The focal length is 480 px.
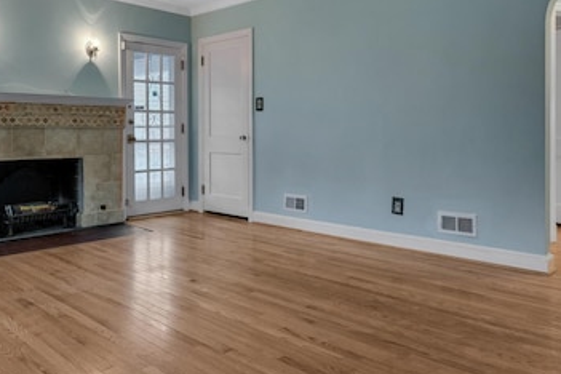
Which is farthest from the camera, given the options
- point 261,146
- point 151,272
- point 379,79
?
point 261,146

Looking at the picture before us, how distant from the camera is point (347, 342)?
8.18 ft

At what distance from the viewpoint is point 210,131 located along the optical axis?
6.01 m

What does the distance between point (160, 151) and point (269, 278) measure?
3070 millimetres

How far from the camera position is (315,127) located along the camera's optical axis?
492 centimetres

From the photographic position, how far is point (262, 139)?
5.43 meters

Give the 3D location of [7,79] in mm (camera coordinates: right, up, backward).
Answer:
(-2706, 1071, -4590)

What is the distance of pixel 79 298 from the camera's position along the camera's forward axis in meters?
3.09

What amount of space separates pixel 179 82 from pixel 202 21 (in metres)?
0.83

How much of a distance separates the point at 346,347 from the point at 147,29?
458 centimetres

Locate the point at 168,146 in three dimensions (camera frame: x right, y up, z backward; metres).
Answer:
(-1.43, 0.53, -6.08)

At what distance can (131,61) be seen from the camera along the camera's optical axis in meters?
5.58

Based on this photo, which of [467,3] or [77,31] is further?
[77,31]

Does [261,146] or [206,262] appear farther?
[261,146]

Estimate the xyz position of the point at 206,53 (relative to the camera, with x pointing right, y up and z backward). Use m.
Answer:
(-0.94, 1.70, -5.94)

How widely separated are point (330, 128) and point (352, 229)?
3.30 feet

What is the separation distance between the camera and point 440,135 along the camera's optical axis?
408cm

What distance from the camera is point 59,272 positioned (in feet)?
11.9

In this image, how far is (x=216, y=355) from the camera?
234cm

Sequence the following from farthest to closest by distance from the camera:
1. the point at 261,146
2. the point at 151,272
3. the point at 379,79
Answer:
the point at 261,146 → the point at 379,79 → the point at 151,272

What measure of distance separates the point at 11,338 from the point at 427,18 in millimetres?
3756

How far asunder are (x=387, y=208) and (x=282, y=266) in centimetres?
122

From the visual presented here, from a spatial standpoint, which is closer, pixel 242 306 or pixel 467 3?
pixel 242 306
